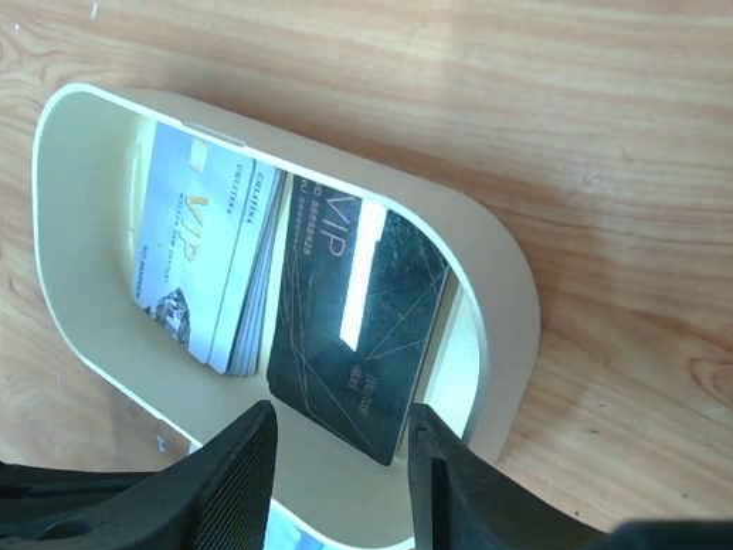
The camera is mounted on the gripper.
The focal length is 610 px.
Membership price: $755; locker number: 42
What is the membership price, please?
$755
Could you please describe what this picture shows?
A cream-coloured container with rounded ends, holding light-coloured and dark VIP cards, sits on a wood-grain surface with black gripper fingers reaching in from the bottom edge.
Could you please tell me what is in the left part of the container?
A stack of light-coloured VIP cards
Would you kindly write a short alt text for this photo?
Gripper fingers beside an open container of VIP cards.
Tell me how far the end effector's fingertips are from the point at 360,333. Tell me briefly.
About 5.0 centimeters.
